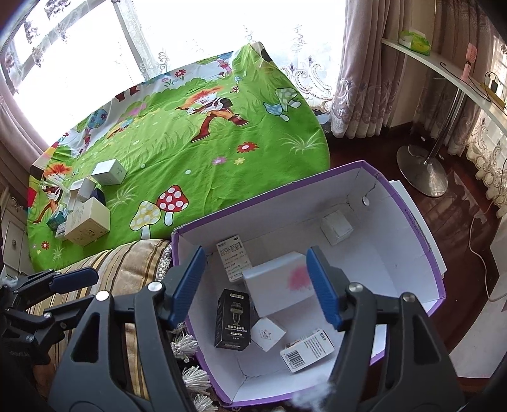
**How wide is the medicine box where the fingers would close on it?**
approx. 4.0 centimetres

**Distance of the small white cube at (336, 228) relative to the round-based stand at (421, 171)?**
approx. 110.6 centimetres

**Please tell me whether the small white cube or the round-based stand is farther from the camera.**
the round-based stand

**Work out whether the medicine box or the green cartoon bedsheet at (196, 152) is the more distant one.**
the green cartoon bedsheet

